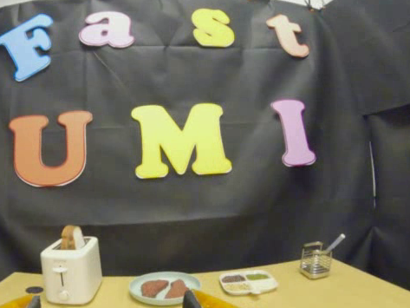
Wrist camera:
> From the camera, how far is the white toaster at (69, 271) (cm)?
Depth: 53.4 cm.
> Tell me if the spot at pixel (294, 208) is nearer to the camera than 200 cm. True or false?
True
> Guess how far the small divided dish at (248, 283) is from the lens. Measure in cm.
69.4 cm from the camera.
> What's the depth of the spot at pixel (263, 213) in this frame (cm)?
99.1 cm from the camera.
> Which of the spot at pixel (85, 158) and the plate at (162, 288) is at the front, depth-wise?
I'd say the plate at (162, 288).
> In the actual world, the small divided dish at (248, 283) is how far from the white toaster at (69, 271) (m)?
Approximately 0.470 m.
